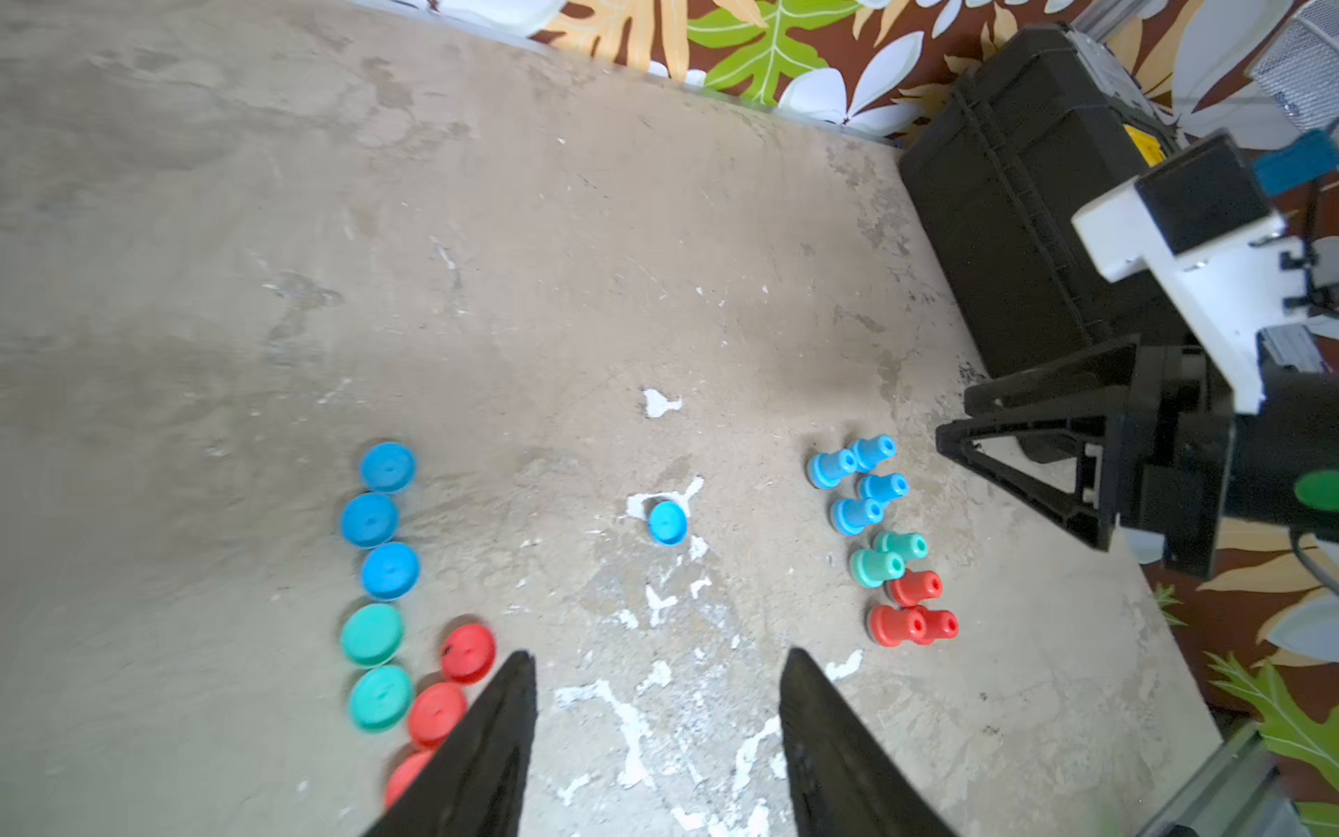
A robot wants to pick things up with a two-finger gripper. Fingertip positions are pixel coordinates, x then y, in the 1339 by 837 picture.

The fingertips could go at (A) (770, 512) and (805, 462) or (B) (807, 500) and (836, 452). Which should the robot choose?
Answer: B

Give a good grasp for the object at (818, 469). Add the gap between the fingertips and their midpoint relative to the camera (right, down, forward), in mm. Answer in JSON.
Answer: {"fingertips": [[813, 442], [829, 504]], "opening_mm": 47, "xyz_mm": [124, 45, 367]}

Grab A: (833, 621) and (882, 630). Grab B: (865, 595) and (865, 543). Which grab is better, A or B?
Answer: B

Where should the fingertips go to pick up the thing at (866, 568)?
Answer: [[863, 537], [870, 602]]

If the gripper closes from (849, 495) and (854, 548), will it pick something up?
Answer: Yes

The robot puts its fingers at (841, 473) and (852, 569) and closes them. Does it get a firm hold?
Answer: No

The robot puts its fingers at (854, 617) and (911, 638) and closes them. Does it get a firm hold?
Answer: Yes

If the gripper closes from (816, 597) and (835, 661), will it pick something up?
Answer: No

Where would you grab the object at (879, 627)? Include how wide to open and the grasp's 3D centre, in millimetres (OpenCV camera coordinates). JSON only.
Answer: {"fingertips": [[879, 658], [886, 594]], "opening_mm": 44, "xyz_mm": [159, 146, 340]}

